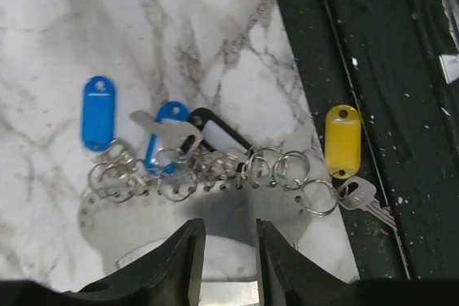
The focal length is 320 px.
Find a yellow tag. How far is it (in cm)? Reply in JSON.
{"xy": [342, 119], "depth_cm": 19.6}
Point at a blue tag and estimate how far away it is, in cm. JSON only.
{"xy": [98, 113], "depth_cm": 20.4}
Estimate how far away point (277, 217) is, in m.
0.199
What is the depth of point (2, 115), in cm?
21.4
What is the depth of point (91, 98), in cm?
20.4
